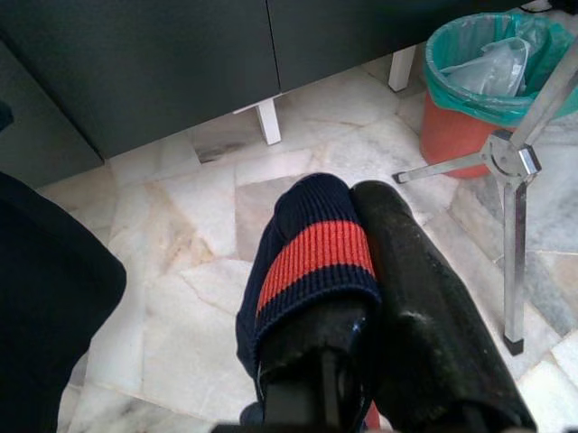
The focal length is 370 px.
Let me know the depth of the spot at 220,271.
765 mm
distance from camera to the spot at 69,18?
468 mm
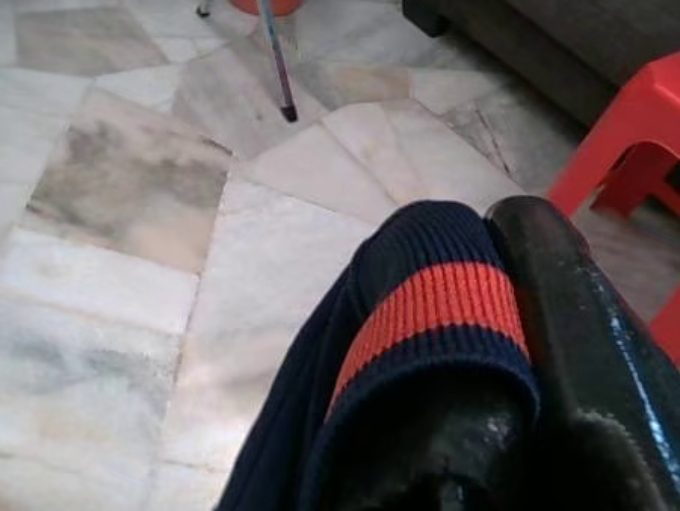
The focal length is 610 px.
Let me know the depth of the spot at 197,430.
824 mm
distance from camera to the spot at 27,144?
1096 mm
